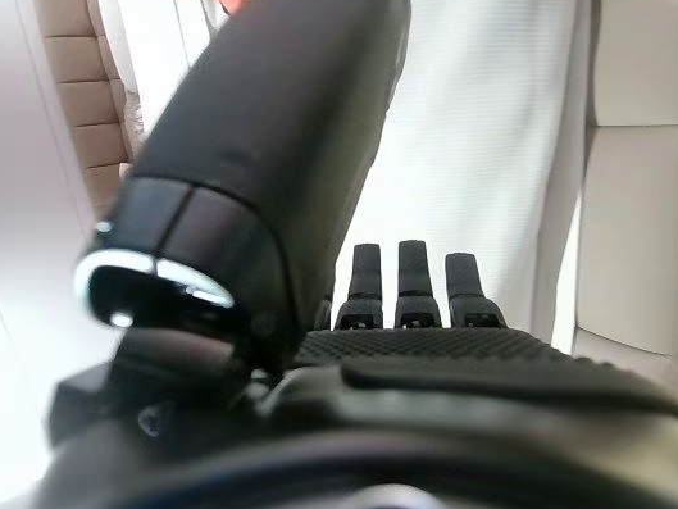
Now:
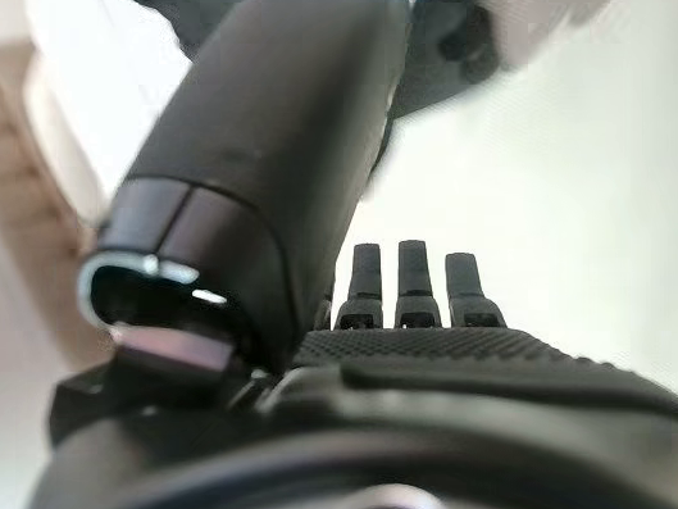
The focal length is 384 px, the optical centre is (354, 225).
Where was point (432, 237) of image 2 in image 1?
hidden
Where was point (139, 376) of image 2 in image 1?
on the gripper
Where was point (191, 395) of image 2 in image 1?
on the gripper
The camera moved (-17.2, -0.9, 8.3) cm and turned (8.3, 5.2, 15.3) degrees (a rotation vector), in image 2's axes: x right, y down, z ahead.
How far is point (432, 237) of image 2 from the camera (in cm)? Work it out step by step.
Match in image 1: hidden, so can't triangulate
Depth ≈ 40.7 cm
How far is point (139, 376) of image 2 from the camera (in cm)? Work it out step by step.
Match in image 1: it moves with the camera, so can't triangulate
Depth ≈ 4.9 cm
